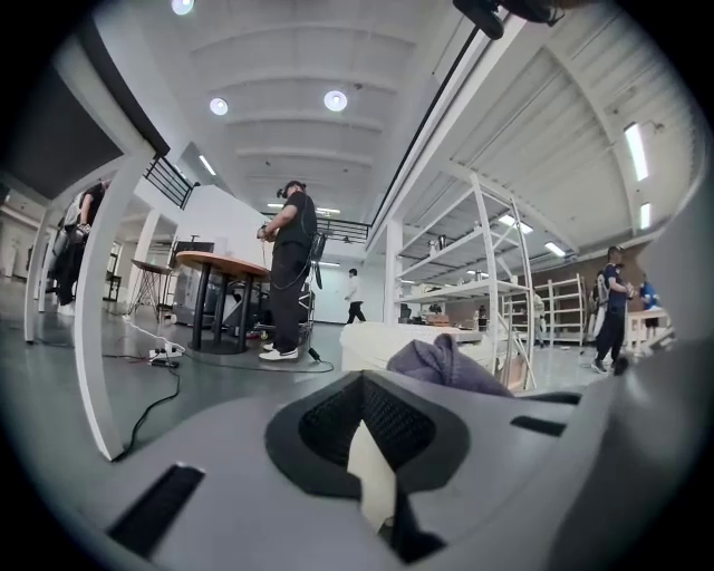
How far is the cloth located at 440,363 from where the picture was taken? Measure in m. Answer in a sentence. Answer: The distance from the camera to the cloth located at 440,363 is 0.12 m.
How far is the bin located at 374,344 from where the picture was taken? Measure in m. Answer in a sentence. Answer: The distance from the camera to the bin located at 374,344 is 0.22 m.
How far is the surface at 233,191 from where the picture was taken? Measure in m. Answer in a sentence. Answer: The distance from the camera to the surface at 233,191 is 5.56 m.
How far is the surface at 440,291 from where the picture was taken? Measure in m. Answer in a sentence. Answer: The distance from the camera to the surface at 440,291 is 1.64 m.
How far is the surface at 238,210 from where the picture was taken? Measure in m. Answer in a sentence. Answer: The distance from the camera to the surface at 238,210 is 3.54 m.
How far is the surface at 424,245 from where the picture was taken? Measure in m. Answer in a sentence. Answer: The distance from the camera to the surface at 424,245 is 2.49 m.
